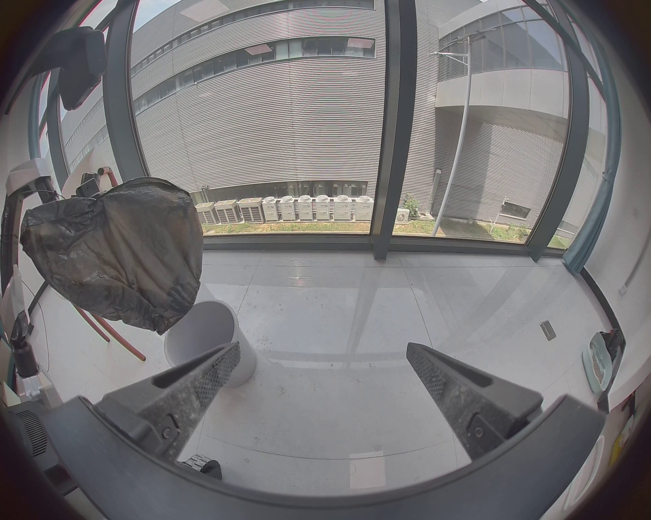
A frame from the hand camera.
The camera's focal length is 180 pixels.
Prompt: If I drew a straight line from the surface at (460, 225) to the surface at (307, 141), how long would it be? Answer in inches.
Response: 43.1

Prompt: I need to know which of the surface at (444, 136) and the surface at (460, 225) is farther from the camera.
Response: surface at (460, 225)

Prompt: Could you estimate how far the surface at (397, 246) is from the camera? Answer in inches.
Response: 39.5

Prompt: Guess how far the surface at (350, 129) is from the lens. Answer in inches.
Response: 29.5

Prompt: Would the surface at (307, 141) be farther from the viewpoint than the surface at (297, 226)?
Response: no

